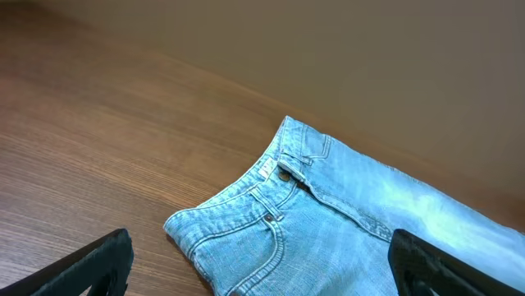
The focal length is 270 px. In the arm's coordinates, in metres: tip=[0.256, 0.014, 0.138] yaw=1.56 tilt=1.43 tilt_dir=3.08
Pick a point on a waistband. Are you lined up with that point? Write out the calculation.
Waistband: at (252, 198)
Where the gripper would land if lowered vertically: below the picture
Gap right in the picture ≈ 0.042 m
Gap up in the picture ≈ 0.170 m
Picture right, in the arm's axes = (cos(yaw), sin(yaw)) = (cos(1.56), sin(1.56)) = (0.011, 1.000)
Picture up, in the arm's axes = (-sin(yaw), cos(yaw)) = (-1.000, 0.011)
Move = gap right × picture right + gap up × picture up = 0.042 × (0.011, 1.000) + 0.170 × (-1.000, 0.011) = (-0.170, 0.044) m
Goal = tip + move = (0.256, 0.014) + (-0.170, 0.044) = (0.086, 0.058) m
Distance to move = √((-0.170)² + 0.044²) = 0.176 m
Lined up (within 0.02 m)? 0.176 ≥ 0.02, so no
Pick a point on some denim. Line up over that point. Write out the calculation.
Denim: at (287, 237)
Where the gripper would land if lowered vertically: below the picture
Gap right in the picture ≈ 0.086 m
Gap up in the picture ≈ 0.128 m
Picture right, in the arm's axes = (cos(yaw), sin(yaw)) = (cos(1.56), sin(1.56)) = (0.011, 1.000)
Picture up, in the arm's axes = (-sin(yaw), cos(yaw)) = (-1.000, 0.011)
Move = gap right × picture right + gap up × picture up = 0.086 × (0.011, 1.000) + 0.128 × (-1.000, 0.011) = (-0.127, 0.087) m
Goal = tip + move = (0.256, 0.014) + (-0.127, 0.087) = (0.129, 0.101) m
Distance to move = √((-0.127)² + 0.087²) = 0.154 m
Lined up before moving (within 0.02 m)? 0.154 ≥ 0.02, so no
